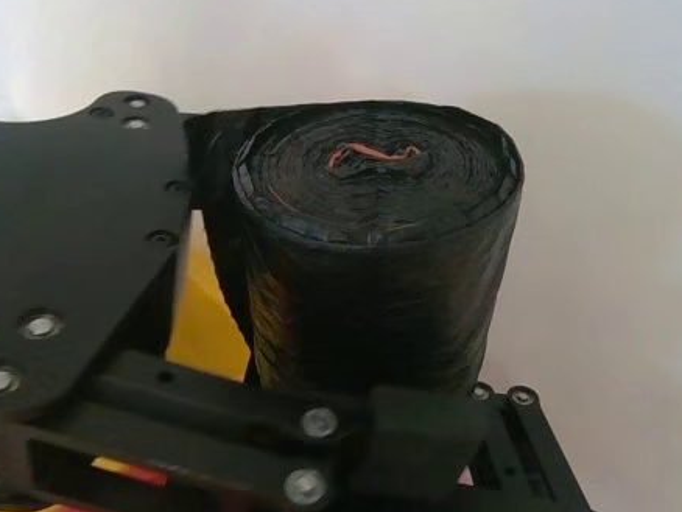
What's the distance to the surface at x=170, y=3 from the camera position?
approximately 34.1cm

Does the surface at x=653, y=39 appear deeper in the image than the surface at x=503, y=45? Reply YES or NO.
NO

what depth is the surface at x=296, y=7 at
approximately 26.5cm

